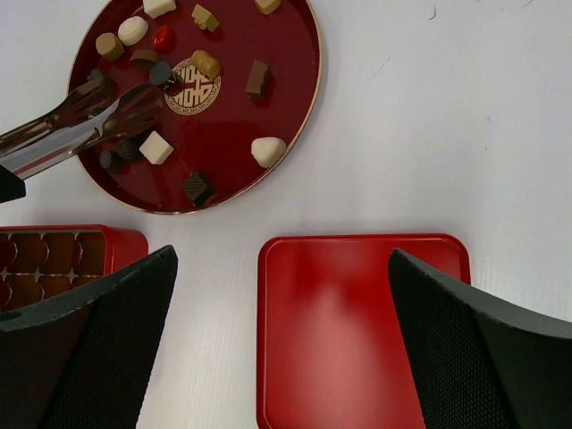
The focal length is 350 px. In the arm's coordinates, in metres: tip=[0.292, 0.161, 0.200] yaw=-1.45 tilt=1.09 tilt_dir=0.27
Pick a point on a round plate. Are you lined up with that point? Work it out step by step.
Round plate: pixel (211, 124)
Going straight down, the gripper lands at: (336, 271)
Offset right in the picture ≈ -0.131 m
Offset up in the picture ≈ 0.155 m
Picture right, in the arm's axes = (cos(yaw), sin(yaw)) = (cos(-1.45), sin(-1.45)) = (0.121, -0.993)
Picture up, in the arm's axes = (-sin(yaw), cos(yaw)) = (0.993, 0.121)
Move = offset right × picture right + offset up × picture up = -0.131 × (0.121, -0.993) + 0.155 × (0.993, 0.121) = (0.138, 0.149) m
Goal = tip + move = (0.292, 0.161) + (0.138, 0.149) = (0.430, 0.310) m
Length of the move = √(0.138² + 0.149²) = 0.203 m
Lined up (within 0.02 m)? 0.203 ≥ 0.02, so no
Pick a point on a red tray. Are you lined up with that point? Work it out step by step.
Red tray: pixel (332, 365)
Going straight down, the gripper lands at: (336, 271)
Offset right in the picture ≈ -0.005 m
Offset up in the picture ≈ -0.084 m
Picture right, in the arm's axes = (cos(yaw), sin(yaw)) = (cos(-1.45), sin(-1.45)) = (0.121, -0.993)
Picture up, in the arm's axes = (-sin(yaw), cos(yaw)) = (0.993, 0.121)
Move = offset right × picture right + offset up × picture up = -0.005 × (0.121, -0.993) + (-0.084) × (0.993, 0.121) = (-0.084, -0.005) m
Goal = tip + move = (0.292, 0.161) + (-0.084, -0.005) = (0.208, 0.156) m
Length of the move = √((-0.084)² + (-0.005)²) = 0.084 m
Lined up (within 0.02 m)? 0.084 ≥ 0.02, so no
